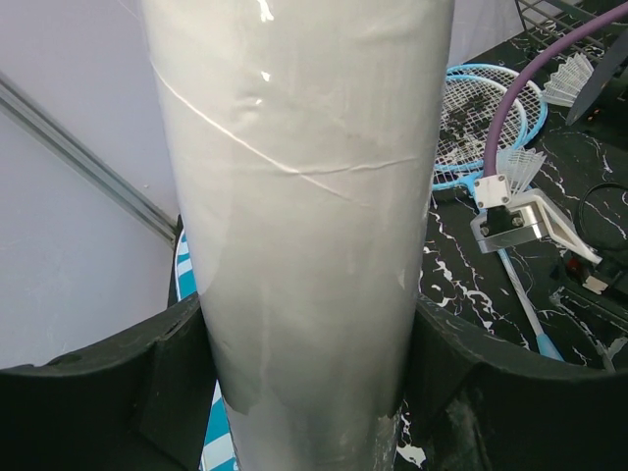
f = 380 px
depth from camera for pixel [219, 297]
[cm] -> 9.3 centimeters
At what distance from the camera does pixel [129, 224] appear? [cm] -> 68.5 centimeters
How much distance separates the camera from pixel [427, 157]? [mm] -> 78 millimeters
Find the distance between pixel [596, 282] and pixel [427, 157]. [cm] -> 18.3 centimeters
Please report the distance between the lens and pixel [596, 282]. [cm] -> 20.4 centimeters
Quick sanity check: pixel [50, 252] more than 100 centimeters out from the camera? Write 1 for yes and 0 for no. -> 0
